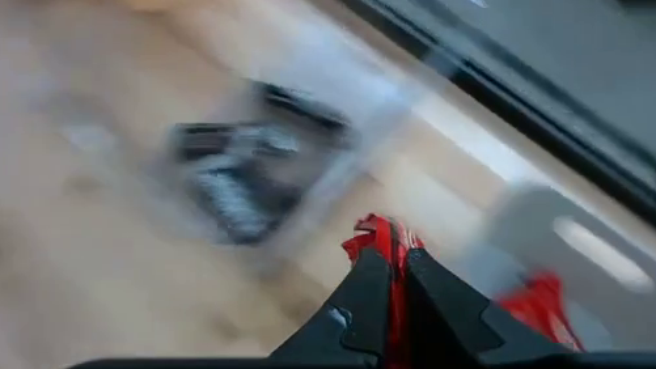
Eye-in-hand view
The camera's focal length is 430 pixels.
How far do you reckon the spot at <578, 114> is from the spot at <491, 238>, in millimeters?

around 161 millimeters

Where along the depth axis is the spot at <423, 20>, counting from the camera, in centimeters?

around 39 centimeters

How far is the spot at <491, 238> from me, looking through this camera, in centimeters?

around 30 centimeters

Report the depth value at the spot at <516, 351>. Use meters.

around 0.06 meters

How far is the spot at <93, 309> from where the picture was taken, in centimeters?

around 27 centimeters

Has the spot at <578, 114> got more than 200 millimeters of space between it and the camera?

yes

